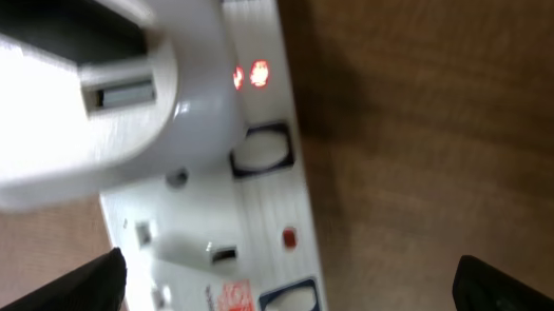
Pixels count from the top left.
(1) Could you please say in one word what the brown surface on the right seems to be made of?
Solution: Wood
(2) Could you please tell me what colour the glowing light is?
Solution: Red
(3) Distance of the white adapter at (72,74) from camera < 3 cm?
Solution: No.
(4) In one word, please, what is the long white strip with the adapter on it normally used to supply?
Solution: Electricity
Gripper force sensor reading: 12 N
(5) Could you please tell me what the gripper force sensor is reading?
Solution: 12 N
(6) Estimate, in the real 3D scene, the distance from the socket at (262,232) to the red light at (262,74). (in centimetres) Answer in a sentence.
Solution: In the real scene, the socket at (262,232) and the red light at (262,74) are separated by 4.9 cm, point to point.
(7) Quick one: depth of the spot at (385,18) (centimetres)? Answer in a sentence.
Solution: By my estimate, the spot at (385,18) is 12.0 cm from the camera.
